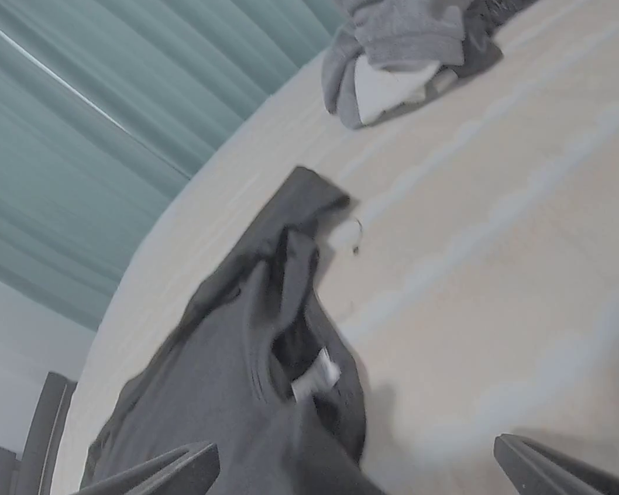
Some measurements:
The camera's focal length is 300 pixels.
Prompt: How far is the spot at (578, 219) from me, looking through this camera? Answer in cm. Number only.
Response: 10.1

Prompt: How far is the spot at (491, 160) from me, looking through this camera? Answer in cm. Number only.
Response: 15.7

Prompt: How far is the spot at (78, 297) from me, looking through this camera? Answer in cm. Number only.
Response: 194.7

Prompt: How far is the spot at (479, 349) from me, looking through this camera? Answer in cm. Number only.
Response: 10.3

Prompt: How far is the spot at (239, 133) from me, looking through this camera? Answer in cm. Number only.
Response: 103.9

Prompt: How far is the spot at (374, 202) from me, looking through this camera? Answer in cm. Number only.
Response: 21.1

